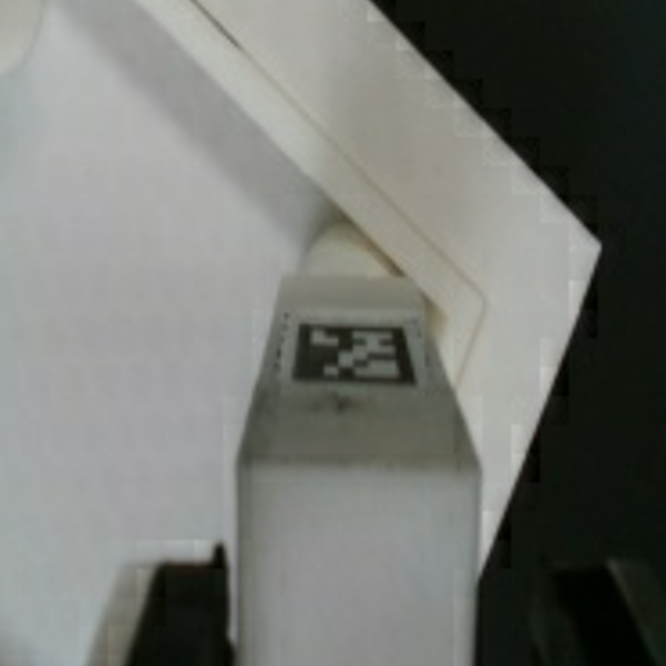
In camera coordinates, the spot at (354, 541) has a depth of 7 centimetres.
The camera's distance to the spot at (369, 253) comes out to 14 centimetres.
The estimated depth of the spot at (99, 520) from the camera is 18 centimetres.
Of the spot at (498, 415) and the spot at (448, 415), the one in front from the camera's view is the spot at (448, 415).
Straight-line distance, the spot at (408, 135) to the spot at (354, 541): 8 centimetres.
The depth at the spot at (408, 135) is 14 centimetres.
